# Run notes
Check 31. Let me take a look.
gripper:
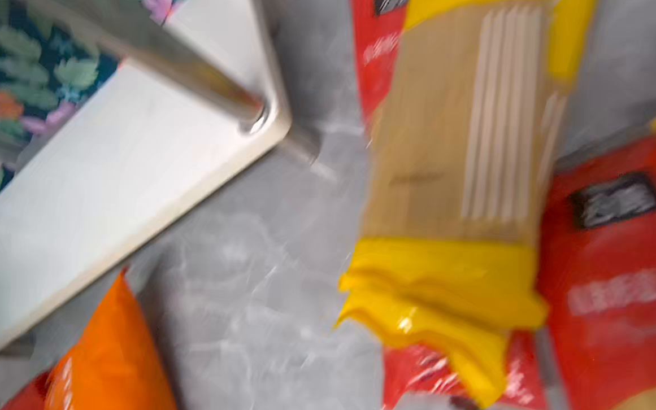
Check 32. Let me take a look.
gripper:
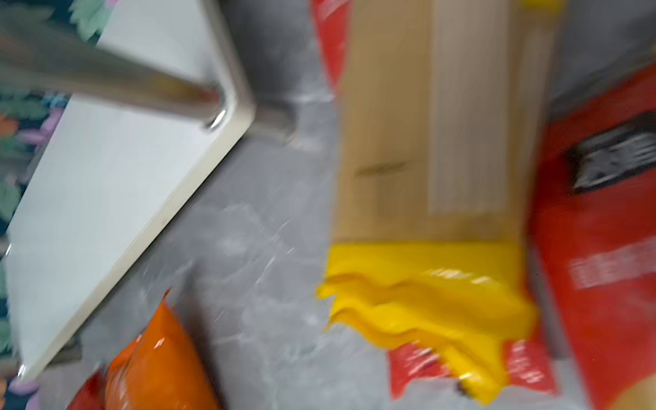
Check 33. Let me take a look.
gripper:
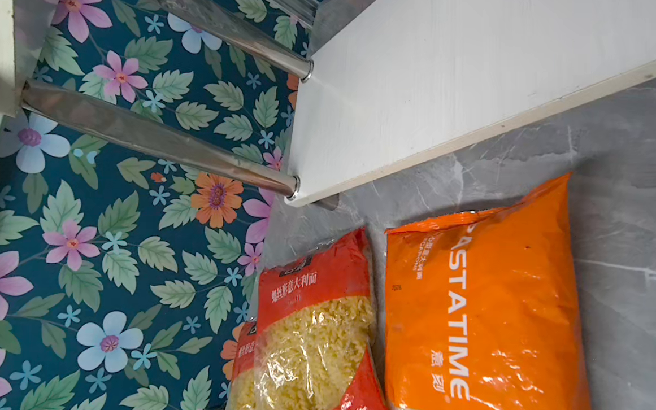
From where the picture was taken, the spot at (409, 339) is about 30cm away.
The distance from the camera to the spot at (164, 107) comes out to 65cm.
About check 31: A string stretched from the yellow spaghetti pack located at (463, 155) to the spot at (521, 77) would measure 4cm.
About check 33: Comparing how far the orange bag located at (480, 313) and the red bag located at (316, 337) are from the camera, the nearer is the orange bag.
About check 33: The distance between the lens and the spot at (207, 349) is 68cm.
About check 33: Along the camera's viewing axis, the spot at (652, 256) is 23cm out.
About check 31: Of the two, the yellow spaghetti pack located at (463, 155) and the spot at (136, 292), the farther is the spot at (136, 292).
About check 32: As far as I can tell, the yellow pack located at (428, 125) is 15cm from the camera.
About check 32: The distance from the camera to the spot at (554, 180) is 16cm.
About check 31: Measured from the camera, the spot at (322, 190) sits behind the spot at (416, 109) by 11cm.
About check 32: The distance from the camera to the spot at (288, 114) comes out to 30cm.
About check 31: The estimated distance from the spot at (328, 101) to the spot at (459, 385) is 23cm.
